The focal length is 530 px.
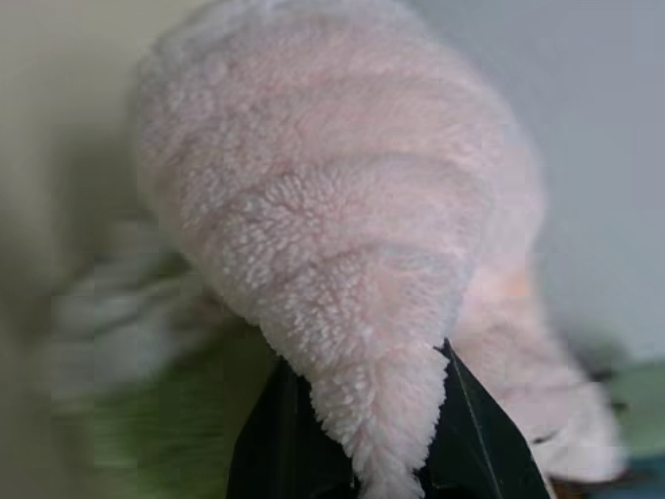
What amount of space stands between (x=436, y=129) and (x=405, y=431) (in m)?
0.044

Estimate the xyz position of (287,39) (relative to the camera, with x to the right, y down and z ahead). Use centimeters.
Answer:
(-0.7, -3.1, 7.9)

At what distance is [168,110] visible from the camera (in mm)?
74

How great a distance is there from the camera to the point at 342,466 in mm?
60

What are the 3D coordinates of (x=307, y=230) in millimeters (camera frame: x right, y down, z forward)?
(-3, -2, 68)

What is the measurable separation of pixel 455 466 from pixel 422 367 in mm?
12

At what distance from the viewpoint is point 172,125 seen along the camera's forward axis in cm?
7.3

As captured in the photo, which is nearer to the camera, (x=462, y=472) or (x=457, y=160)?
(x=462, y=472)

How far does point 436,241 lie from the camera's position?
0.074m

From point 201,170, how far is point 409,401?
4.0 cm

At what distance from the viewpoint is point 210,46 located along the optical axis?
0.257ft

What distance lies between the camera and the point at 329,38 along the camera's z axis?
0.081 metres

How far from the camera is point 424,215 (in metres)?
0.074

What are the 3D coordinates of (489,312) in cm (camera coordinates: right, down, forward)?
(3.4, 1.4, 11.7)

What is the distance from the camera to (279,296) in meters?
0.067

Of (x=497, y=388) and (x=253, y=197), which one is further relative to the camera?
(x=497, y=388)

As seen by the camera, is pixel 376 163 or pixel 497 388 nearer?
pixel 376 163

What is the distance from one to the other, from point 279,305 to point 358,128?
0.027 m

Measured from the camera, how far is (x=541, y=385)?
118 mm
